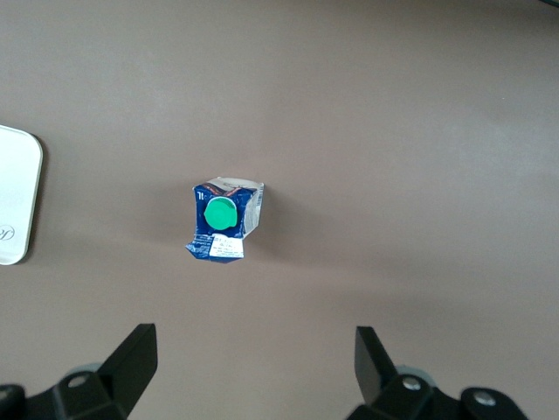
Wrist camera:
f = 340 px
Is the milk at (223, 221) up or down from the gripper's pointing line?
Move up.

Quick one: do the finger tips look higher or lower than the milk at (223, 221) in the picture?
The finger tips are lower in the picture.

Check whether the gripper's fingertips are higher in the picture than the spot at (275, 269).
No.

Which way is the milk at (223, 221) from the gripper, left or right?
I'm going with left.

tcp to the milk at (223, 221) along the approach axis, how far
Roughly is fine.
Around 8 in forward.

